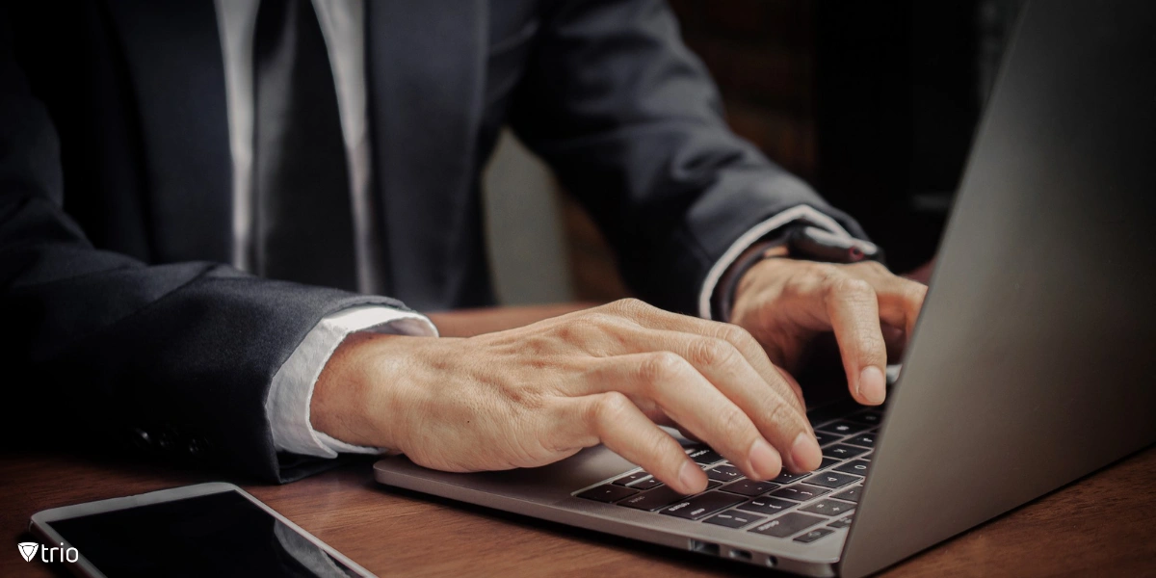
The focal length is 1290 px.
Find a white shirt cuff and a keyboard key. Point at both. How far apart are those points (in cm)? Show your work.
White shirt cuff: at (310, 369), depth ≈ 64.4 cm
Keyboard key: at (786, 525), depth ≈ 51.0 cm
Offset across the image ≈ 22.2 cm
Depth offset = 64.4 - 51.0 = 13.4 cm
Distance = √(offset across the image² + depth offset²) = √(22.2² + 13.4²) = 25.9 cm
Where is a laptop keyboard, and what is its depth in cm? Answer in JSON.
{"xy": [771, 497], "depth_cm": 54.6}
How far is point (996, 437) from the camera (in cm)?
51.3
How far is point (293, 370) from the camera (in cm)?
64.8
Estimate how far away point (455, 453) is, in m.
0.596
